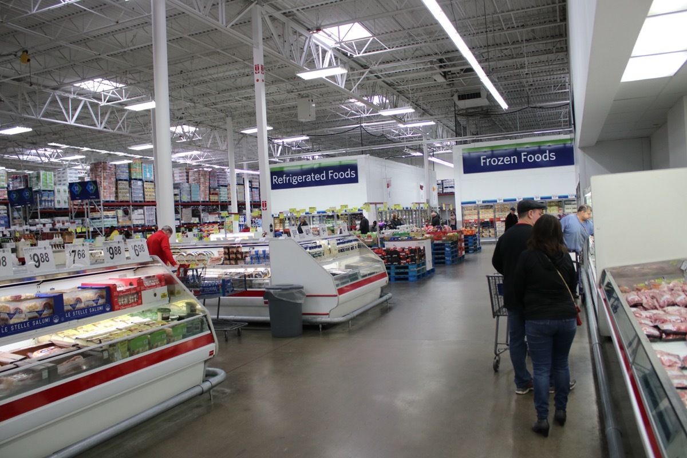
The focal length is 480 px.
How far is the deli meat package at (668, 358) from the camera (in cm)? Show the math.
Edge pixels: (656, 350), (681, 367)
Real size ~ 16.1 cm
Size in pixels = sqrt((681 - 656)**2 + (367 - 350)**2) = 30 px
Distance from the camera = focal length * real size / size in pixels = 480 * 16.1 / 30 = 257.6 cm
